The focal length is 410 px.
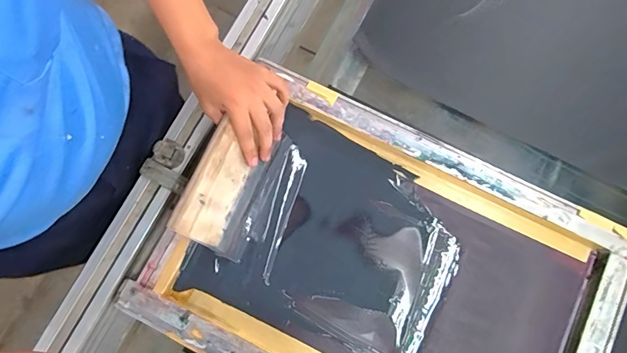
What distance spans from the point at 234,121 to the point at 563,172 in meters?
0.478

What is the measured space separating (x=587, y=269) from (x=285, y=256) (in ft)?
1.338

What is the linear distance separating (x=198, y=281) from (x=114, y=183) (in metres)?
0.171

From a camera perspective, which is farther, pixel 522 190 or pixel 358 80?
pixel 358 80

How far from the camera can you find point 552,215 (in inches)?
21.85

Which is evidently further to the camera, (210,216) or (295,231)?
(295,231)

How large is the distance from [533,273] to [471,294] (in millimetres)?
87

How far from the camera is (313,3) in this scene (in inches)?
26.12

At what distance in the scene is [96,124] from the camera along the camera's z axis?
14.88 inches

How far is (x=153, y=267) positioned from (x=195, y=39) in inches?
11.77

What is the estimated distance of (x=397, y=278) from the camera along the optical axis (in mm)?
566

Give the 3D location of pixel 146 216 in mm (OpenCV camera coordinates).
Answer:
(-235, 56, 581)

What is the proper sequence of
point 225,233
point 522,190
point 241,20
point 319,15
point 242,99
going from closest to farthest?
point 242,99, point 225,233, point 522,190, point 241,20, point 319,15

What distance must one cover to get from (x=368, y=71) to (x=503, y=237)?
12.23 inches

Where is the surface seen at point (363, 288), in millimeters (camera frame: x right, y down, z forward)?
(68, 152, 563)

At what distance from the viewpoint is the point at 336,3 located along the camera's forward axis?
4.854 ft

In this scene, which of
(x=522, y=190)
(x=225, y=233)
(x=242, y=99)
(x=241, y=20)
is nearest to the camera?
(x=242, y=99)

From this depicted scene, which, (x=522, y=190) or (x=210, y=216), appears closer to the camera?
(x=210, y=216)

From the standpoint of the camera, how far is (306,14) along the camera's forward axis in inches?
25.96

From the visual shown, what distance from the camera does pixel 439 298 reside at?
1.839ft

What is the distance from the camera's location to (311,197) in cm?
59.4

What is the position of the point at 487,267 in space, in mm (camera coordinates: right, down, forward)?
(239, 125, 565)

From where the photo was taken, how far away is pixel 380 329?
1.808ft
